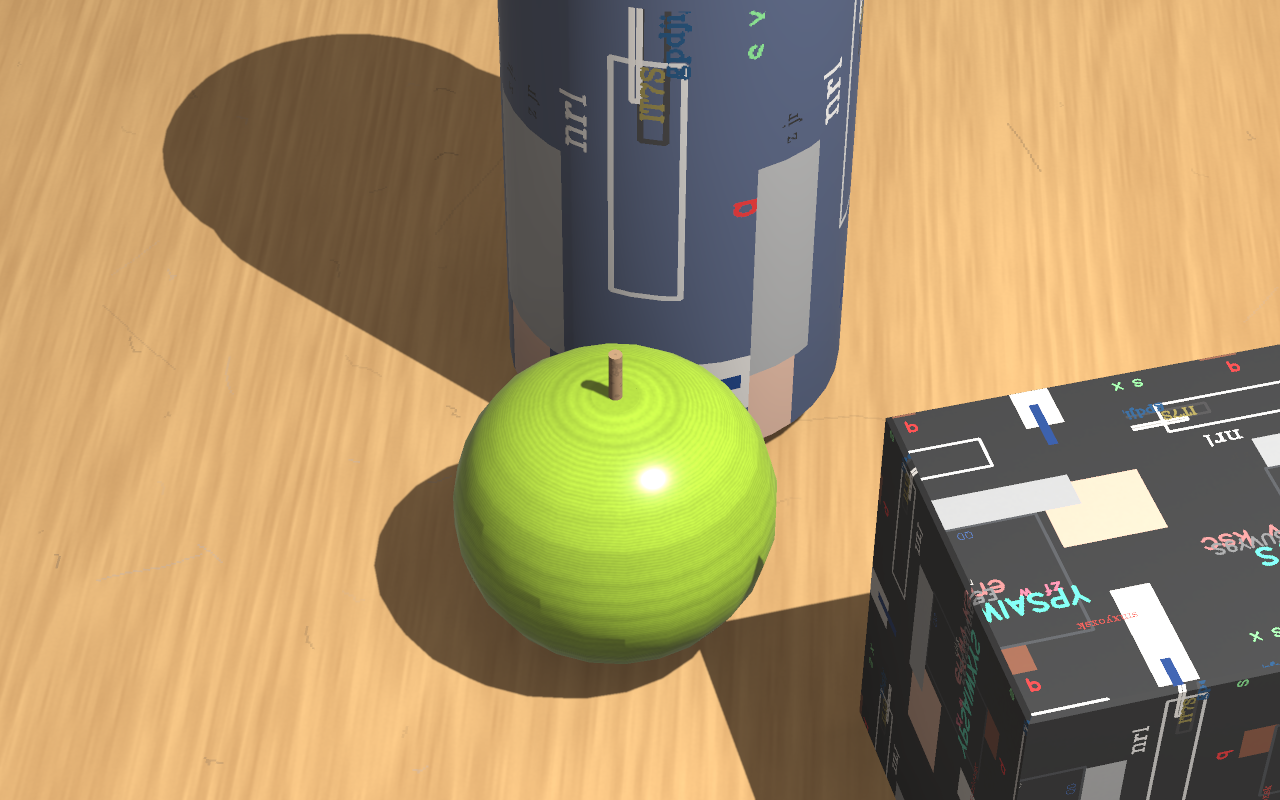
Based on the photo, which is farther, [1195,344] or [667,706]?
[1195,344]

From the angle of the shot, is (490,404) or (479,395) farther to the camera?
(479,395)

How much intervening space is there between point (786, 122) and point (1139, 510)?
0.104 meters

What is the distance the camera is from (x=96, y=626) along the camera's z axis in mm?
552

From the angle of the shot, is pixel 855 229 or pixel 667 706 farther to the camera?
pixel 855 229

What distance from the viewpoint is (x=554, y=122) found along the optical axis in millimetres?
530

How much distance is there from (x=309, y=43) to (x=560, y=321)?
150 mm

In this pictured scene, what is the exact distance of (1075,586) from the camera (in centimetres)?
45.6

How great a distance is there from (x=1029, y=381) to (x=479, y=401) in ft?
0.374

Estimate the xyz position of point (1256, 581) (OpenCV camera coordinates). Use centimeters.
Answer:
(9.7, 2.9, 45.6)

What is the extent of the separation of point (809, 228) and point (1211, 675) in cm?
14.1

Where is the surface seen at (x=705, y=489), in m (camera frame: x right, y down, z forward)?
(0.012, 0.016, 0.513)

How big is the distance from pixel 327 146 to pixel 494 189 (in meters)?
0.041

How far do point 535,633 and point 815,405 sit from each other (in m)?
0.098

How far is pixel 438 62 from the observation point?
2.222ft

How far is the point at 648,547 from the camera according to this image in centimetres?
50.9

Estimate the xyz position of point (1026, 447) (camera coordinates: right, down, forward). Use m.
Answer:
(0.064, 0.008, 0.478)

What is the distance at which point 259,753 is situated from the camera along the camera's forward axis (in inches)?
20.86

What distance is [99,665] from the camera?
21.45 inches

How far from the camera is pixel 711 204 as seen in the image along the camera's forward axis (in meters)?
0.532

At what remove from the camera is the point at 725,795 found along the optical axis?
52.4 centimetres
